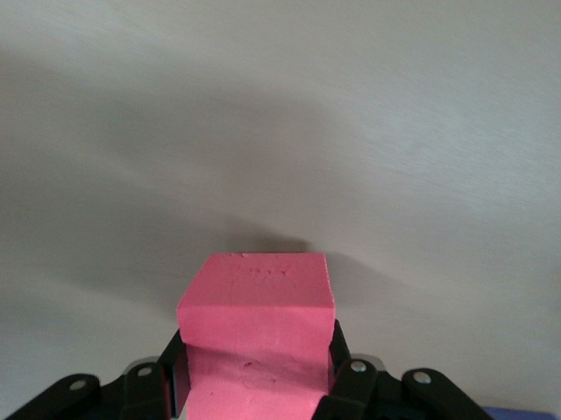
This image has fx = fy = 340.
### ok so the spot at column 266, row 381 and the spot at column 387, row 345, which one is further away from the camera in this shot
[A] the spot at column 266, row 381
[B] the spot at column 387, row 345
B

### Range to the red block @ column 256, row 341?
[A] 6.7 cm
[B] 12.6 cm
B

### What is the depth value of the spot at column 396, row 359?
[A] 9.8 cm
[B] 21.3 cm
B

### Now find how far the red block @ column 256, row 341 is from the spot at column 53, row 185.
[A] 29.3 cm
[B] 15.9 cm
B

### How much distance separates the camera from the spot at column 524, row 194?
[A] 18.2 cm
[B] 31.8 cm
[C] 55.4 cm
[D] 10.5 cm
A

